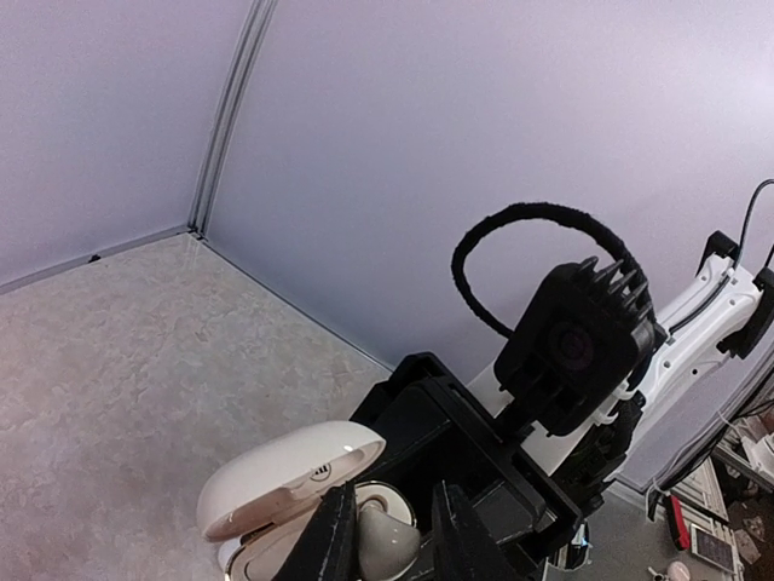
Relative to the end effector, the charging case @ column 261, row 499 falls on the left.
